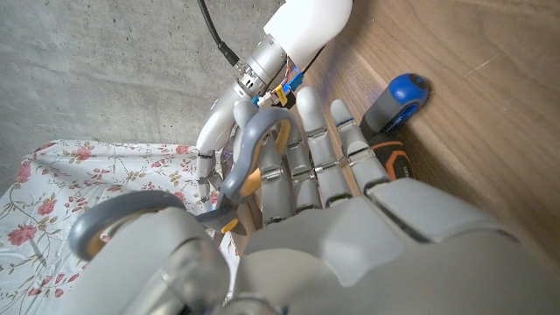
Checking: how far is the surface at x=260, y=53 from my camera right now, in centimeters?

I'd say 26.7 centimeters.

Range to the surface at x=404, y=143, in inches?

That's 7.8 inches.

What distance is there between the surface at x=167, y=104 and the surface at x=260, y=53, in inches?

They're about 32.8 inches apart.

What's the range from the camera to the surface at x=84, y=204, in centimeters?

Looks like 66.3 centimeters.

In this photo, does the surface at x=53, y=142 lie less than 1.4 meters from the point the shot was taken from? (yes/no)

yes

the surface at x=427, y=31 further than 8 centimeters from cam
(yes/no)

yes

